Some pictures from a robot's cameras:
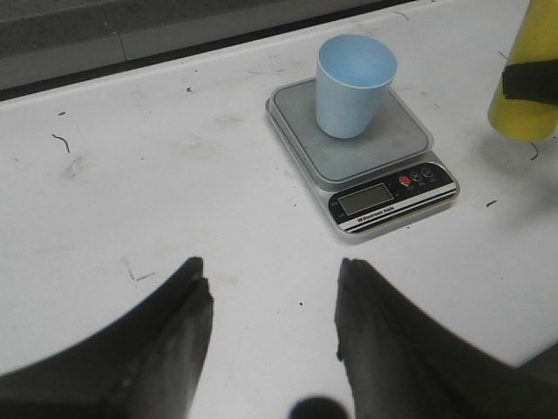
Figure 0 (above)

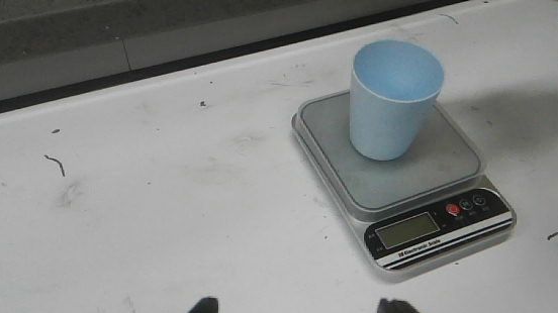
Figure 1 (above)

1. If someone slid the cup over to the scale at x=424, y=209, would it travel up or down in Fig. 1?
down
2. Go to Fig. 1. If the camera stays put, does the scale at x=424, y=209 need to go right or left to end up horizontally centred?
left
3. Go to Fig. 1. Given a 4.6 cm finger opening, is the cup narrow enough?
No.
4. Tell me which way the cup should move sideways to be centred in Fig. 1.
left
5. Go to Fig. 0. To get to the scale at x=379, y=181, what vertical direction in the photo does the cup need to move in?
down
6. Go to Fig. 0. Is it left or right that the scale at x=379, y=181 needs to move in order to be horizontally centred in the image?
left
